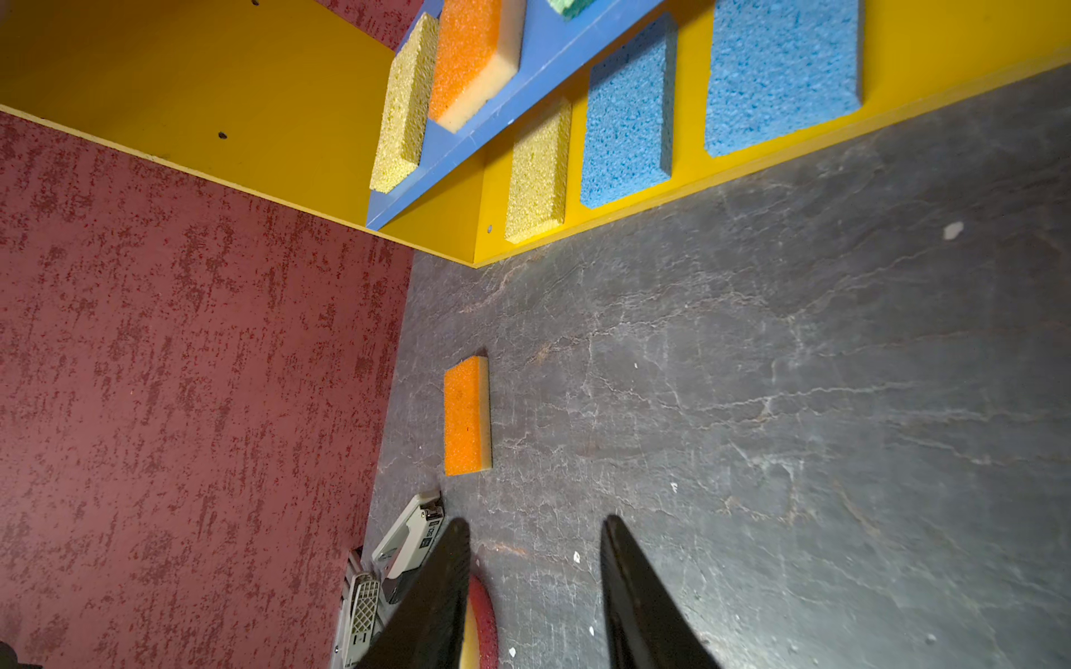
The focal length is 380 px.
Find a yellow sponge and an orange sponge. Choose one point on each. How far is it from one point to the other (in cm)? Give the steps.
Yellow sponge: at (541, 149), depth ≈ 37.5 cm
Orange sponge: at (466, 430), depth ≈ 41.2 cm
Offset in the image plane ≈ 28.3 cm
Depth offset = 41.2 - 37.5 = 3.7 cm
Straight-line distance = √(offset in the image plane² + depth offset²) = √(28.3² + 3.7²) = 28.5 cm
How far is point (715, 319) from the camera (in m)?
0.24
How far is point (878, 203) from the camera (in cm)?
18.7
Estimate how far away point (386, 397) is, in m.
0.72
